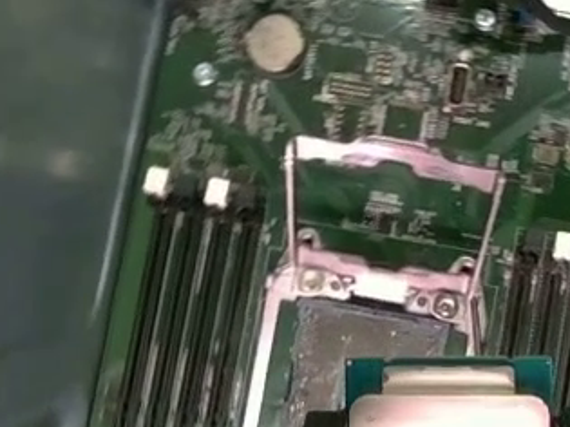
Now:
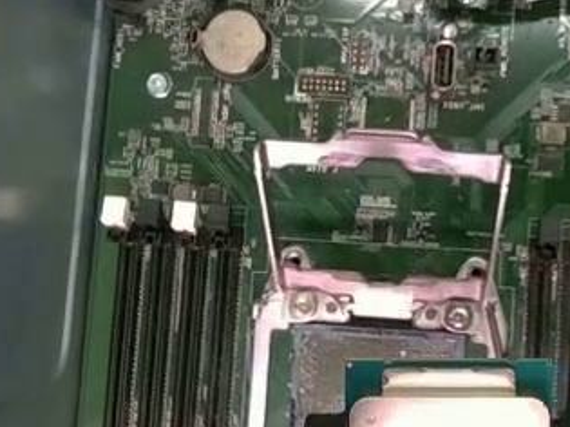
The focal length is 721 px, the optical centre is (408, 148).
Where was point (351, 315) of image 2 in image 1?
[352, 295]
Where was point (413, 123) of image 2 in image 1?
[424, 132]
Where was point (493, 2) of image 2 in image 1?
[506, 33]
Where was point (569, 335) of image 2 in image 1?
[540, 333]
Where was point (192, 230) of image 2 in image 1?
[222, 205]
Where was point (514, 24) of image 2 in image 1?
[524, 54]
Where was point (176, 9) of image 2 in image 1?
[226, 9]
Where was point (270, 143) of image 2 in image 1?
[301, 139]
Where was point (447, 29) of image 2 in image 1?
[464, 53]
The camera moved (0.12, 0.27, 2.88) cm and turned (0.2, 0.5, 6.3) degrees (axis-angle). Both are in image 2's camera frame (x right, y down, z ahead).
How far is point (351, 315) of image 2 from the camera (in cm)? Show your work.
Match in image 1: (352, 295)
Lens distortion: small
Without the rotation = (352, 295) rotated by (-0.2, -0.5, -6.3) degrees = (362, 303)
Shift in y = 303 - 315 = -12 px
Pixels from centre = 303 - 148 = 155 px
Depth = (focal length × move down - pixels from centre × move ahead) / shift = (721 × 0.27 - 155 × 2.88) / (-12) = (194.67 - 446.4) / (-12) = -251.73 / (-12) = 21.0 cm
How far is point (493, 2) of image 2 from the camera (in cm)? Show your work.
Match in image 1: (506, 33)
Lens distortion: small
Without the rotation = (506, 33) rotated by (-0.2, -0.5, -6.3) degrees = (487, 26)
Shift in y = 26 - 2 = 24 px
Pixels from centre = 26 - 148 = -122 px
Depth = (focal length × move down - pixels from centre × move ahead) / shift = (721 × 0.27 - (-122) × 2.88) / 24 = (194.67 - (-351.36)) / 24 = 546.03 / 24 = 22.8 cm
